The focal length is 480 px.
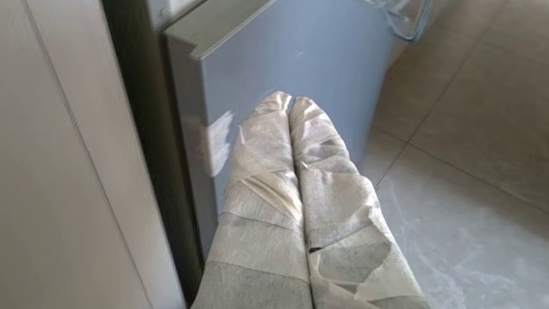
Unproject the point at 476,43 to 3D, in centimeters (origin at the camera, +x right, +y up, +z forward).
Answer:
(71.2, 39.6, 173.8)

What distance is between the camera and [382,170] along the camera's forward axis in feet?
4.538

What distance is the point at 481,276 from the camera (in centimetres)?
121.8

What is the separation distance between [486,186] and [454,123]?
0.758 feet

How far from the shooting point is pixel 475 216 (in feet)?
4.320

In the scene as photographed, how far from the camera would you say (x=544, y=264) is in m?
1.248

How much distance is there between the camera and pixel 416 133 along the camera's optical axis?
1476 mm

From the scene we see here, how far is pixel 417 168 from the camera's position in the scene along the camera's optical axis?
1.400m

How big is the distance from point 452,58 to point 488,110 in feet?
0.814

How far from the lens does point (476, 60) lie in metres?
1.684

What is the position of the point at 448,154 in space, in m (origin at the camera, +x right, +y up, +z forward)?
(0.500, 0.005, 1.435)

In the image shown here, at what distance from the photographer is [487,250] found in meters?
1.256

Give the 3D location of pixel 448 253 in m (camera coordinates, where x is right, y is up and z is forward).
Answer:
(0.431, -0.245, 1.244)

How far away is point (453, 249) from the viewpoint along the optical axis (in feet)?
4.102
